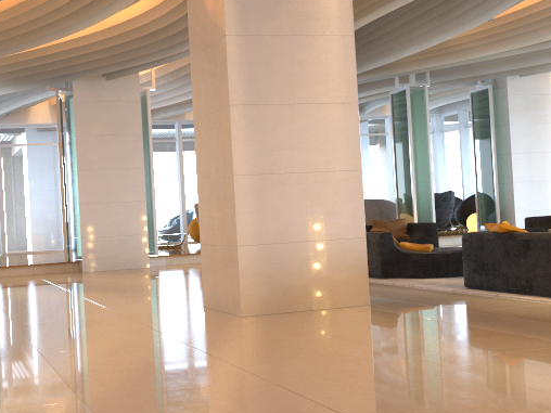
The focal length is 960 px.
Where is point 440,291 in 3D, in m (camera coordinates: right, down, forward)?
(1.70, 0.87, 9.97)

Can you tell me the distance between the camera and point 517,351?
5753 millimetres

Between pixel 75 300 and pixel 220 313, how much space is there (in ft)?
9.84

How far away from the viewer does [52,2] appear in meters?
12.7

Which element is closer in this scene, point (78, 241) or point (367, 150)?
point (78, 241)

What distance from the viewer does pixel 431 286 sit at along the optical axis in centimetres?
1036

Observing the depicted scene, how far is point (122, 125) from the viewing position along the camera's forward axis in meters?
17.8

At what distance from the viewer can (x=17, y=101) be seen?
68.0 feet

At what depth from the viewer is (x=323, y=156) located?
8.79 meters

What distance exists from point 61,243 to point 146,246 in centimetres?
771

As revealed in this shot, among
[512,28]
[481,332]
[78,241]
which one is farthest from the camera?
[78,241]

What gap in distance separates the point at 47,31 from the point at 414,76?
934 centimetres

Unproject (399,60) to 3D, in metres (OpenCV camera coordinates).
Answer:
(2.41, -2.84, 18.71)

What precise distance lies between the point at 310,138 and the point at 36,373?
3.75 m

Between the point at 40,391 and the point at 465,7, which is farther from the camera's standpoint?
the point at 465,7

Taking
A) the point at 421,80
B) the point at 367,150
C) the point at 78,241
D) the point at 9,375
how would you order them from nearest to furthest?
1. the point at 9,375
2. the point at 78,241
3. the point at 421,80
4. the point at 367,150

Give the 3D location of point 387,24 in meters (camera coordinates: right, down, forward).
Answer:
(1.88, -3.05, 16.12)

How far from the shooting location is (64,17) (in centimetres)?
1299

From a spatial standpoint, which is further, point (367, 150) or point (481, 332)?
point (367, 150)

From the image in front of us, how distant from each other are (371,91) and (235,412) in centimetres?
1842

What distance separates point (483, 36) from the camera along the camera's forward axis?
16.8 metres

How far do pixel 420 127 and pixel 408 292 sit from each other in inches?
433

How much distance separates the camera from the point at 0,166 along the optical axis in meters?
24.3
